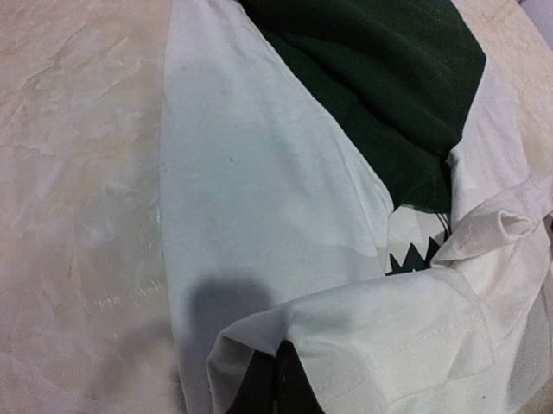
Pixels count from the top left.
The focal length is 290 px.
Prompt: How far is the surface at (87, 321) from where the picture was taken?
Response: 11.5 cm.

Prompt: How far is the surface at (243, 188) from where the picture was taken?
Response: 14.5 cm.

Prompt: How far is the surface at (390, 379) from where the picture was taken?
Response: 10.8 cm.

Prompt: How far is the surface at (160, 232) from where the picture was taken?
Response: 13.4 cm.

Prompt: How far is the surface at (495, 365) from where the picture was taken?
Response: 11.6 cm.

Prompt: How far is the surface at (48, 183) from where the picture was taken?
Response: 12.8 cm.

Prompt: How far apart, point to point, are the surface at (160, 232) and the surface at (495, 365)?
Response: 19.7 cm.

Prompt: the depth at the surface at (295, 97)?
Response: 15.8 cm.

